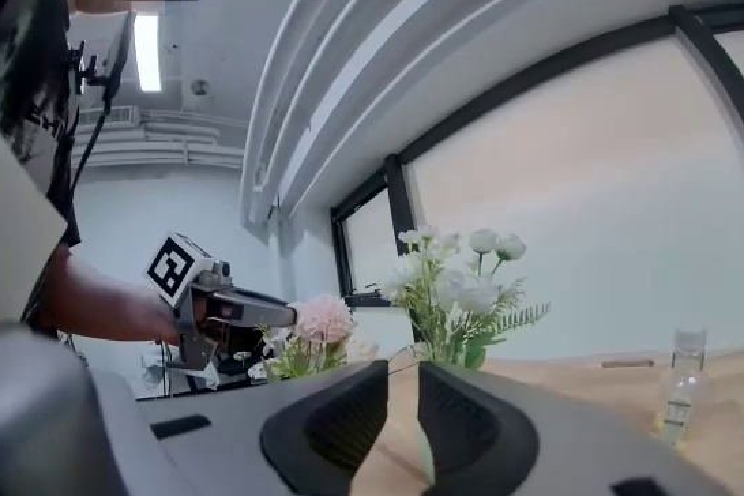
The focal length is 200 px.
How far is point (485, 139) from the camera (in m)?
0.83
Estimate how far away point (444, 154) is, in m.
1.01
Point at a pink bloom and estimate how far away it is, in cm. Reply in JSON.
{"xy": [324, 320], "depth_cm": 23.5}
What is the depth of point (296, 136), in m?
1.05
